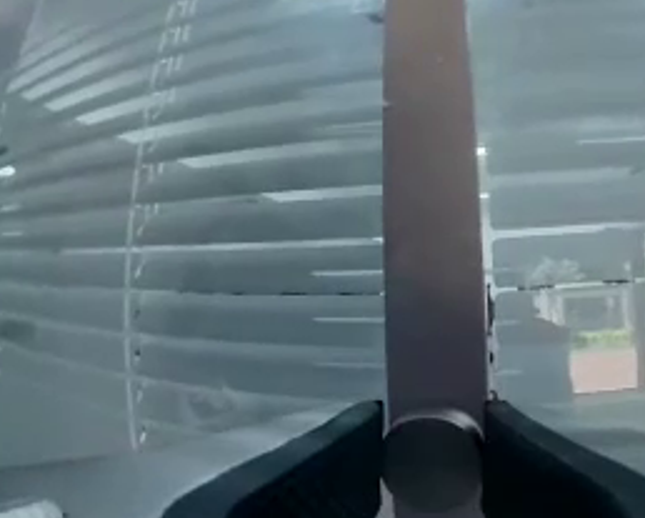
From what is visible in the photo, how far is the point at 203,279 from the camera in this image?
209mm

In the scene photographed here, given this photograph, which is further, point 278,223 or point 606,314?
point 278,223

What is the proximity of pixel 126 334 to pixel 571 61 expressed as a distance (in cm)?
28.5

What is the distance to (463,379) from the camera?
0.102 meters

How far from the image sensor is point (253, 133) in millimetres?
202

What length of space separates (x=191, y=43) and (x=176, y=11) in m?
0.040

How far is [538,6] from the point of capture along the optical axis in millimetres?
138

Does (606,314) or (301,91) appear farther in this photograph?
(301,91)

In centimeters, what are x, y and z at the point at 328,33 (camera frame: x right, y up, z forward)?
(-0.2, 12.1, 18.9)

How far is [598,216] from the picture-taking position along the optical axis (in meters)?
0.126

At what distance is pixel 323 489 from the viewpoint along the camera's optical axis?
0.081m

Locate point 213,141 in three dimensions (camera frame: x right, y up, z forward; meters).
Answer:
(-0.063, 0.064, 0.213)

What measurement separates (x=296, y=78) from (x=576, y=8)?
150 mm

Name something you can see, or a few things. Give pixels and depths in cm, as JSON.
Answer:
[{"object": "strip", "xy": [421, 93], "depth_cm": 10.7}, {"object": "small round knob", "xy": [431, 461], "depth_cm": 10.1}]

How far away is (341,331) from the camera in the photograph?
17.3cm

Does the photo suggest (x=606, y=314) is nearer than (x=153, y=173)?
Yes

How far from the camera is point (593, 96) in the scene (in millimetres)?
127

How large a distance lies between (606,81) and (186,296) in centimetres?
23.9
